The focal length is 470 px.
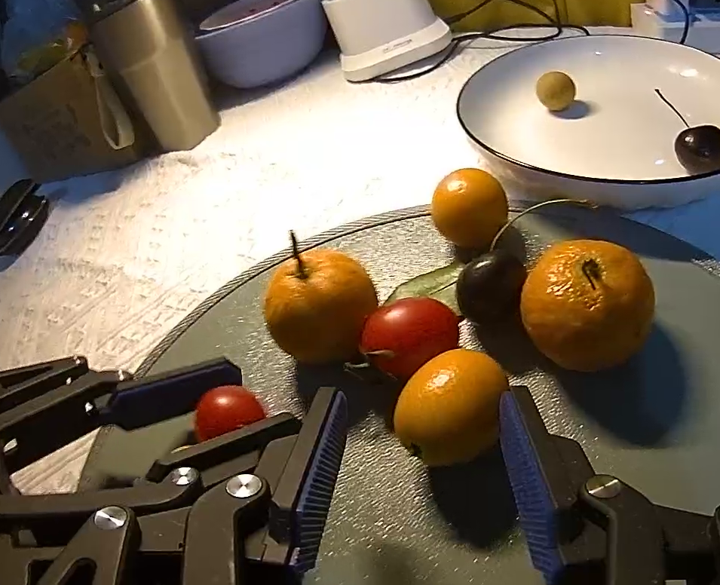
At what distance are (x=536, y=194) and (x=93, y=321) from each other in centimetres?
27.1

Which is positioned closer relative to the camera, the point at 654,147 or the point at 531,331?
the point at 531,331

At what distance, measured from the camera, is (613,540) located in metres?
0.058

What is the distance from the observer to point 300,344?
0.164m

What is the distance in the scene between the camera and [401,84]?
0.345 m

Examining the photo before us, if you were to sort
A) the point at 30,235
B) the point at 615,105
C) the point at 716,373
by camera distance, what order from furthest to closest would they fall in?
the point at 30,235, the point at 615,105, the point at 716,373

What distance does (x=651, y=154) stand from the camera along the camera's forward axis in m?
0.195

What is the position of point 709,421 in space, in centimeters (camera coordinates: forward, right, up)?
(11.1, 10.7, -4.2)

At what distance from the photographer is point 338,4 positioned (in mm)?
360

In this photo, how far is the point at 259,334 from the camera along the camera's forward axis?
0.207 metres

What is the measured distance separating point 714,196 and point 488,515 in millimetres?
175

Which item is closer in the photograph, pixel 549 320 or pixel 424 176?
pixel 549 320

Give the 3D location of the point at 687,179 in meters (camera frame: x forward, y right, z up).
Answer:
(0.143, 0.125, 0.044)

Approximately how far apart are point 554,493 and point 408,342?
0.081 m

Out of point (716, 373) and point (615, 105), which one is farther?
point (615, 105)

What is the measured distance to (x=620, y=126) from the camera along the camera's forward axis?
0.715 feet

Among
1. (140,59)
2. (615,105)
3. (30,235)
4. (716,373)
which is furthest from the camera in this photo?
(30,235)

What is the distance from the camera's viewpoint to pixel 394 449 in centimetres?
14.8

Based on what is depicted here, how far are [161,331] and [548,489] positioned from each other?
0.216 meters

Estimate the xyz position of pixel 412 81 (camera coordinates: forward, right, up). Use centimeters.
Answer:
(34.4, 3.9, 16.8)

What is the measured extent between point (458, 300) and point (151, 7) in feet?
1.093

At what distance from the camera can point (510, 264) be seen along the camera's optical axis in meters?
0.152

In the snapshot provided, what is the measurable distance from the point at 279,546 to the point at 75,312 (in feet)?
0.914
